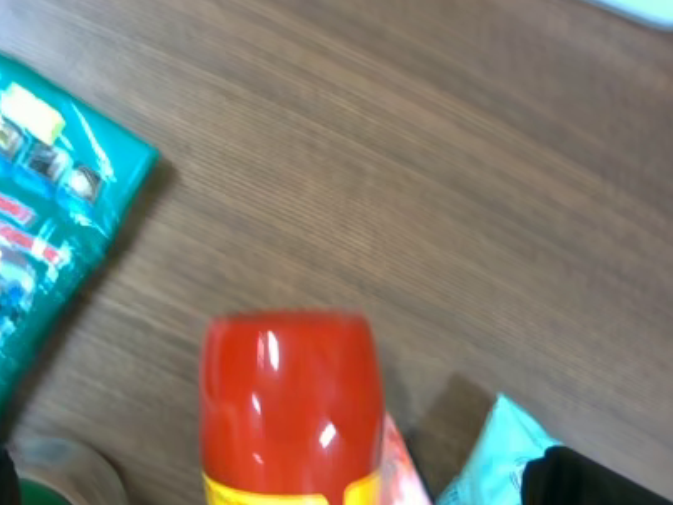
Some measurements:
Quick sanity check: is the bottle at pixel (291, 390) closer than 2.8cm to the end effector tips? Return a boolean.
False
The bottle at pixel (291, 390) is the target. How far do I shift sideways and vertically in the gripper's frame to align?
0.4cm right, 2.4cm down
